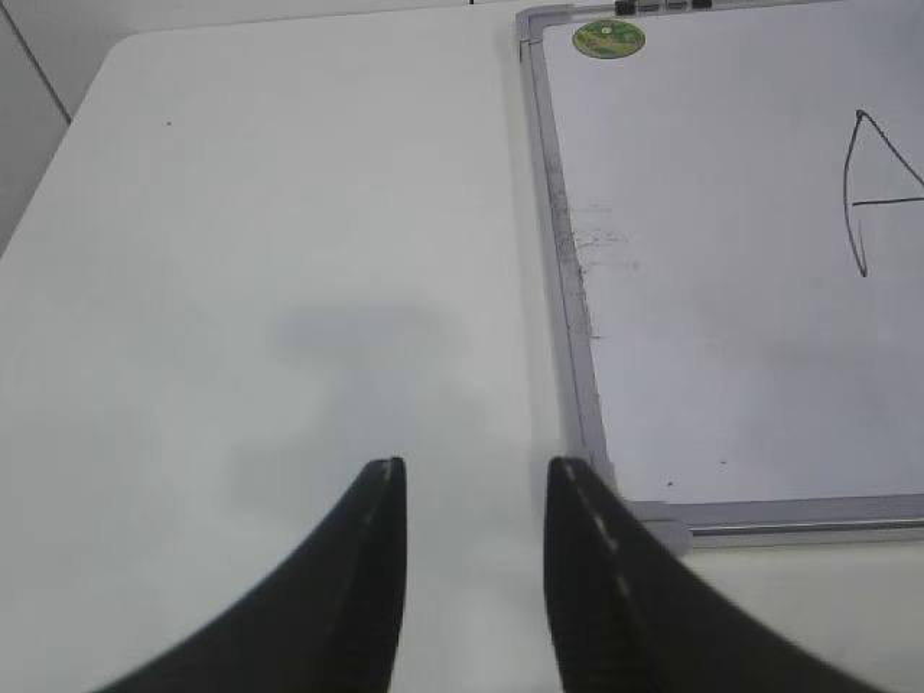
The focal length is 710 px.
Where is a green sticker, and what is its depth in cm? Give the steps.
Location: (608, 36)
Edge pixels: (573, 38), (644, 38)
Span in pixels = 644 - 573 = 71 px
Actual span ≈ 5.3 cm
Distance from the camera = focal length × actual span / span in pixels = 710 × 5.3 / 71 = 53.0 cm
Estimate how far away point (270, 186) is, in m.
0.48
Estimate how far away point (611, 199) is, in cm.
43.8
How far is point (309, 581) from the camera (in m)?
0.08
